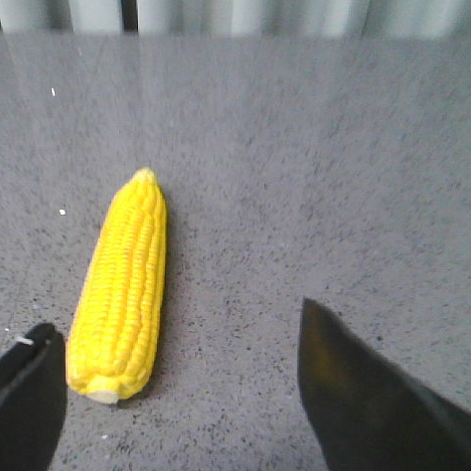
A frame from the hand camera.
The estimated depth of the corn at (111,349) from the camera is 26 cm.
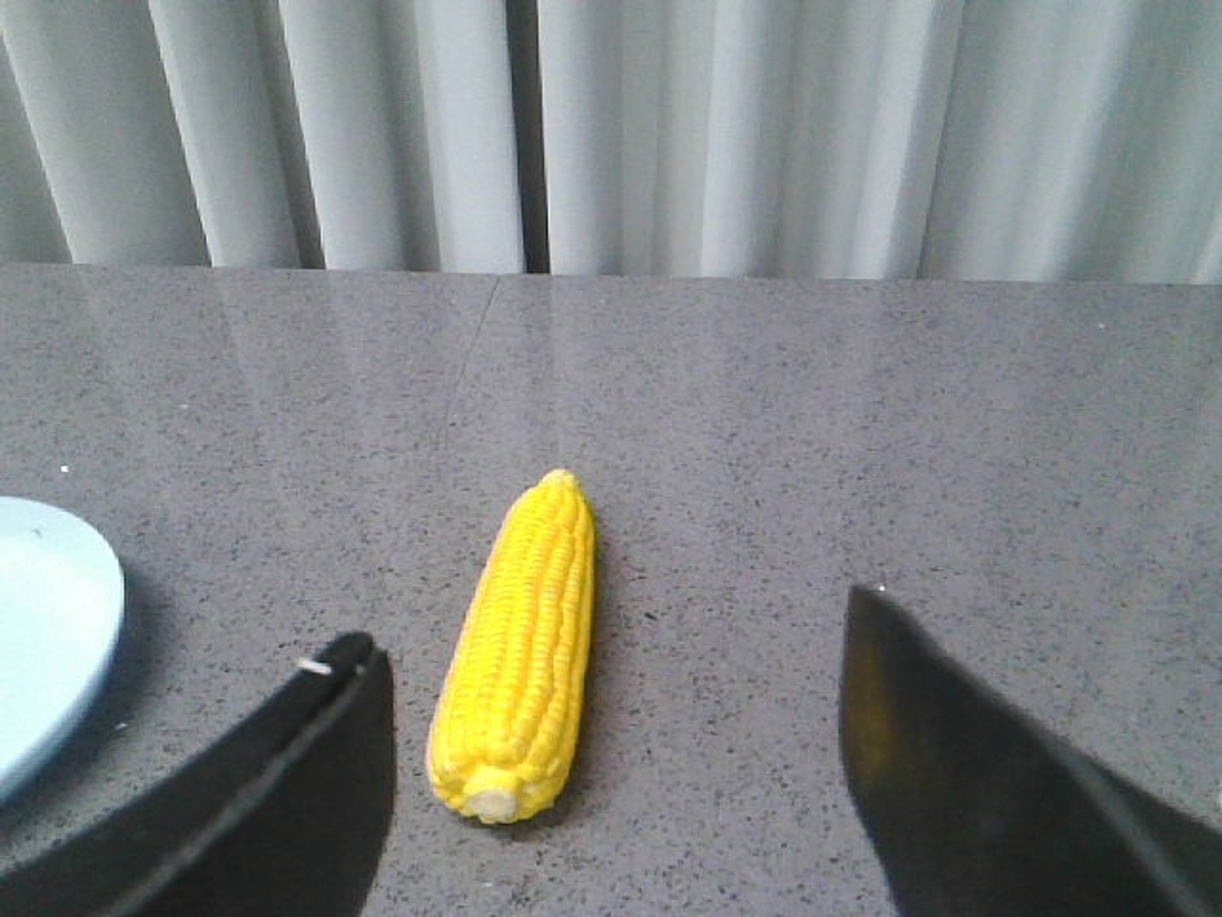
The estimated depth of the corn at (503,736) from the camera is 30 cm.
